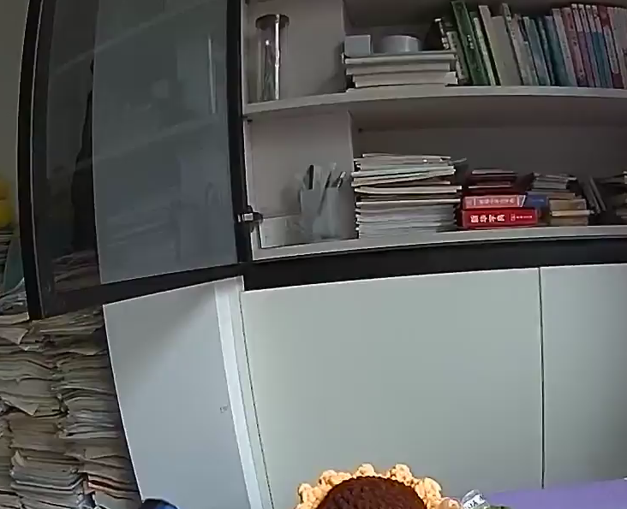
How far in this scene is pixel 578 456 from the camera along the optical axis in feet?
2.682

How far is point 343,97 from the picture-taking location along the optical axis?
3.018 ft

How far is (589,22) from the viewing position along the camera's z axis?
0.940m

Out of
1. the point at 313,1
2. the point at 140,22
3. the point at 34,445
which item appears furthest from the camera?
the point at 34,445

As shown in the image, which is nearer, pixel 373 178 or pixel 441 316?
pixel 441 316

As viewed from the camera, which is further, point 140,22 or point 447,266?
point 447,266

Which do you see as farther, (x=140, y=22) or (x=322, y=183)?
(x=322, y=183)

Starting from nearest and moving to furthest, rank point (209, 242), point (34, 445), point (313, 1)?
1. point (209, 242)
2. point (313, 1)
3. point (34, 445)

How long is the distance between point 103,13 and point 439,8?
759mm

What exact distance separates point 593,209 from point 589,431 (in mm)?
455

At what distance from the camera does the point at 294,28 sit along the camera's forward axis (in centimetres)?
97.9

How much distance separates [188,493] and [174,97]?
2.216 ft

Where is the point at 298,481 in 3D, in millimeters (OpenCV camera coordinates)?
(-37, 413, 907)

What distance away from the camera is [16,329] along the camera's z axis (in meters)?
1.038

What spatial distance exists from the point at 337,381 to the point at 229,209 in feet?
1.158

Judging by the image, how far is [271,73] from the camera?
3.148 feet

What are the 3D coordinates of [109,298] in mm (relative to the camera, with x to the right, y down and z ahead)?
(-221, 39, 537)

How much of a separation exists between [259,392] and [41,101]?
635 mm

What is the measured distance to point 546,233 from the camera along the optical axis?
2.752 feet

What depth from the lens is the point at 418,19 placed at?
1.108m

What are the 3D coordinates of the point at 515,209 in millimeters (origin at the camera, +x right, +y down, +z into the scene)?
(340, -86, 854)

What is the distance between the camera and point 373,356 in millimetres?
877

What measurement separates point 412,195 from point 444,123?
28.3 centimetres
